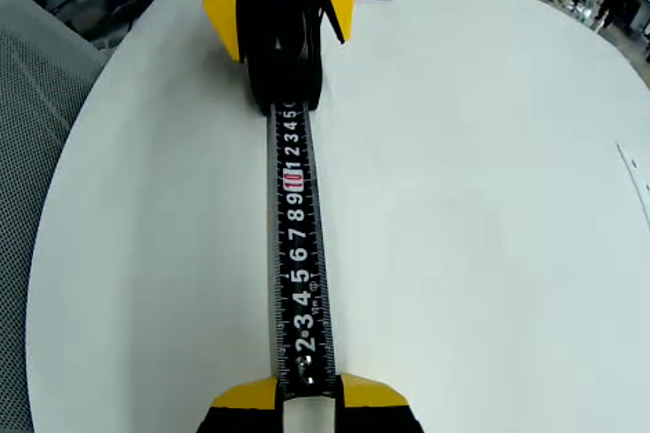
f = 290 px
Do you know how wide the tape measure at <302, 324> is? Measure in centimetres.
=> 2.2 centimetres
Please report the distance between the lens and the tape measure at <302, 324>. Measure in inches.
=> 4.6 inches
